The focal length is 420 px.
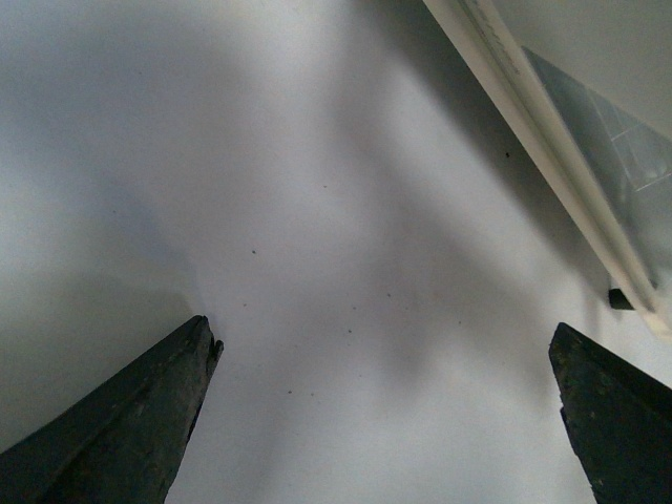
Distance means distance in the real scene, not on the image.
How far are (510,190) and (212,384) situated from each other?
185mm

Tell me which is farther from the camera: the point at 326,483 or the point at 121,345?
the point at 326,483

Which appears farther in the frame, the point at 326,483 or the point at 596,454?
the point at 326,483

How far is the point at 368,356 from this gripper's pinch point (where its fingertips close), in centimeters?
3.9

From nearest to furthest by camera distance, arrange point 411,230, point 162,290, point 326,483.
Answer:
point 162,290 < point 326,483 < point 411,230

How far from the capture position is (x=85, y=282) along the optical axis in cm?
8.5

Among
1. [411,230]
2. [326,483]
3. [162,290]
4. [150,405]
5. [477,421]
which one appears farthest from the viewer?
[477,421]

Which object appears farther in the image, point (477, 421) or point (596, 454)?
point (477, 421)

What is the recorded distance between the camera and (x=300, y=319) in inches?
4.74

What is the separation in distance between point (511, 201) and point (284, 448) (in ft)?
0.568

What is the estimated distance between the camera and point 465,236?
186 millimetres

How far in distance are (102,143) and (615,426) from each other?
0.117m

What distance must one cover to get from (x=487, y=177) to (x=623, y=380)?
0.471 feet

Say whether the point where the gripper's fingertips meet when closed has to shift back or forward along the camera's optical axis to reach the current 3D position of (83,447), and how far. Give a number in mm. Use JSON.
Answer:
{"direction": "back", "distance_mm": 42}

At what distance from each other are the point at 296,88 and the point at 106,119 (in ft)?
0.182

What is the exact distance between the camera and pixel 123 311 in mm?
90

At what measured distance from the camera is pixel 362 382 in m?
0.136

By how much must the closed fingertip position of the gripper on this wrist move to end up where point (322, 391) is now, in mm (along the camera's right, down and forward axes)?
(-14, 21, 22)

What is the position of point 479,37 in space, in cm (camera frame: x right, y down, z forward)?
(4.6, -7.1, 13.4)

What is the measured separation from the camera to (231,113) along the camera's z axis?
10.9 cm

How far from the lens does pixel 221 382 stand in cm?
10.2

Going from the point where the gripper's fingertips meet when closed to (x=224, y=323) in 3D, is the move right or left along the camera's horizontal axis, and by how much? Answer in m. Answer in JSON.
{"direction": "left", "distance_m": 0.038}

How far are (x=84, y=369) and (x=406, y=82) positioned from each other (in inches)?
5.63

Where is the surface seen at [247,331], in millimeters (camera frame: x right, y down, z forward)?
(-23, 19, 108)

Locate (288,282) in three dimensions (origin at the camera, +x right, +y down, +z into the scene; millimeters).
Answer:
(-13, 7, 118)

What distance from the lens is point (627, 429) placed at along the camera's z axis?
0.075 meters

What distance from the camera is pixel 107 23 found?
90mm
